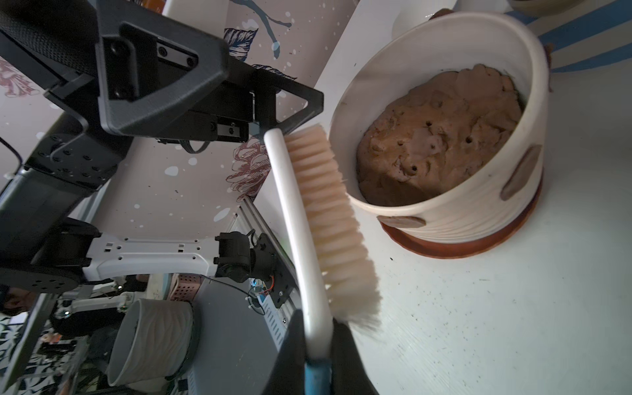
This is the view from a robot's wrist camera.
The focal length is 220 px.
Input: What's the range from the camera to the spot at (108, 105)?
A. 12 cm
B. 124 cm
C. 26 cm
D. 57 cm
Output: A.
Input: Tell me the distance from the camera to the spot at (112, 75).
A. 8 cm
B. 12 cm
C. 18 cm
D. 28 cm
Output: B.
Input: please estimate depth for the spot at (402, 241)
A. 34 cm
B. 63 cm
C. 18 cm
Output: A.
